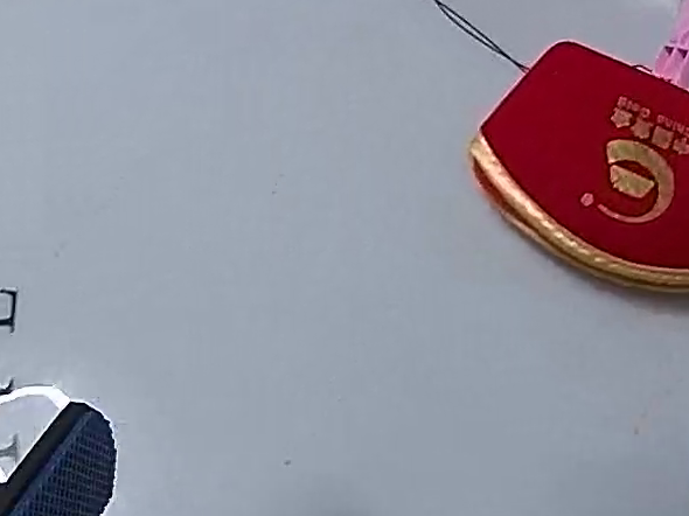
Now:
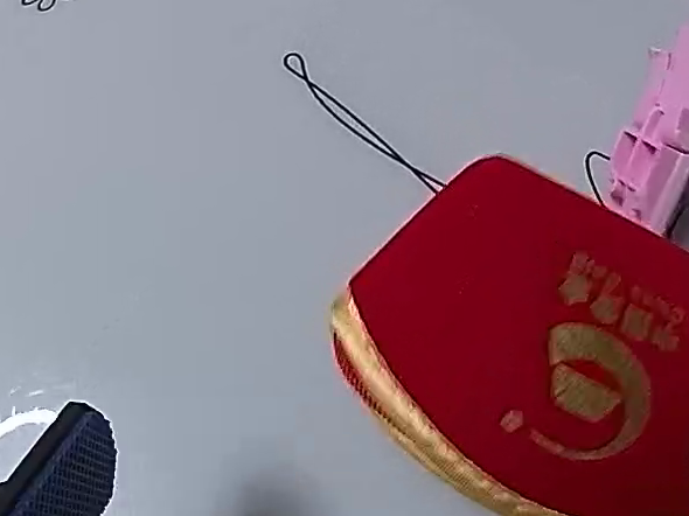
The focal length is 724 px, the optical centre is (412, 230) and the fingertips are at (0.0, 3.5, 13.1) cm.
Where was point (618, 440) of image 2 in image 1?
[655, 209]
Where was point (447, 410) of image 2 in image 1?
[546, 195]
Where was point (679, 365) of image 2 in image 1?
out of view
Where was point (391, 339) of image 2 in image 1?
[508, 156]
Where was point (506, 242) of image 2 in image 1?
[575, 92]
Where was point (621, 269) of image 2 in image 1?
[650, 105]
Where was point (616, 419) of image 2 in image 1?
[652, 196]
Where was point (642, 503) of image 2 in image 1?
[676, 255]
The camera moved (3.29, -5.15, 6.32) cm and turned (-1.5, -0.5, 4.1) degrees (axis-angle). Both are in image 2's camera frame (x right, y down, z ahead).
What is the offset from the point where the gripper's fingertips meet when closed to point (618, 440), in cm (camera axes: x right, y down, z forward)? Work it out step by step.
Match in image 1: (655, 209)
Lens distortion: significant, but it mostly cancels in the depth
Without the rotation = (655, 209) rotated by (1.5, 0.5, -4.1) degrees = (660, 172)
Disparity in y = 172 - 440 = -268 px
Pixels from centre = 172 - 230 = -58 px
Depth = (focal length · move down - pixels from centre · move ahead) / disparity = (724 · (-5.15) - (-58) · 6.32) / (-268) = (-3728.6 - (-366.56)) / (-268) = -3362.04 / (-268) = 12.5 cm
Right of the camera ≈ 3.8 cm
Down from the camera ≈ 3.9 cm
From the fingertips = (right, down, depth) - fingertips = (3.8, 3.9, 12.5) - (0.0, 3.5, 13.1) = (3.8, 0.4, -0.6) cm
Between the fingers? maybe
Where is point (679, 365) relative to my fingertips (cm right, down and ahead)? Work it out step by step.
Match in image 1: out of view, so can't triangulate
Estimated depth ≈ 11.9 cm
Right of the camera ≈ 4.7 cm
Down from the camera ≈ 2.4 cm
From the fingertips = (right, down, depth) - fingertips = (4.7, 2.4, 11.9) - (0.0, 3.5, 13.1) = (4.7, -1.1, -1.2) cm
Between the fingers? maybe
